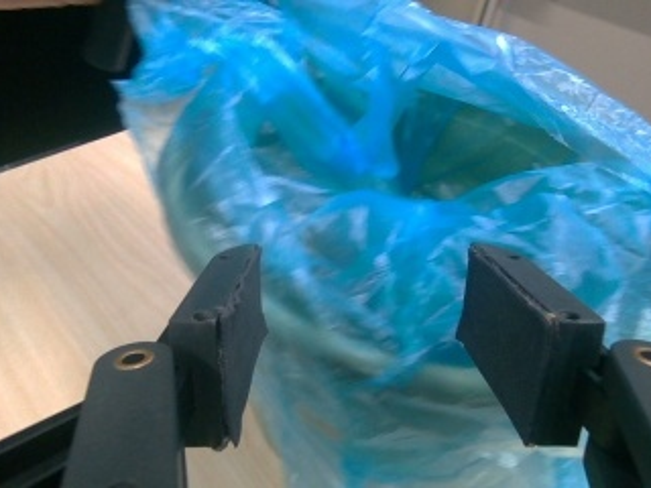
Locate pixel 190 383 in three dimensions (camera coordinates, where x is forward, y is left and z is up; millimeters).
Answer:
(71, 22, -22)

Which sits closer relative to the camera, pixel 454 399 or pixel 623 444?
pixel 623 444

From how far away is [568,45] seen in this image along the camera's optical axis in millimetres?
1362

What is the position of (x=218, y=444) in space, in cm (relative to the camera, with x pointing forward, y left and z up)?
(7.4, 1.8, -3.4)

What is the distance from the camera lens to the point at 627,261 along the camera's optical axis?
0.152m

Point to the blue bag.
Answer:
(422,204)

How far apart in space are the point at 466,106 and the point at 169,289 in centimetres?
27.5

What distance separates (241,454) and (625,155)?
0.272 meters

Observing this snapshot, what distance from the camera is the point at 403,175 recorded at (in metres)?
0.236

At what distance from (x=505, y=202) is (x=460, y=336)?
3.68 inches

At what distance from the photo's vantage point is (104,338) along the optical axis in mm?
337

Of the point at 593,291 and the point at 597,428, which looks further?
the point at 593,291

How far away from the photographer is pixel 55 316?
13.68 inches

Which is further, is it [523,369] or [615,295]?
[615,295]

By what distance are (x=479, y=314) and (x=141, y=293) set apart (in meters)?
0.333

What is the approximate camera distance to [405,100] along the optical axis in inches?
9.00

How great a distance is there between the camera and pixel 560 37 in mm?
1369

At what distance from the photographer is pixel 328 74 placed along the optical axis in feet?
0.748
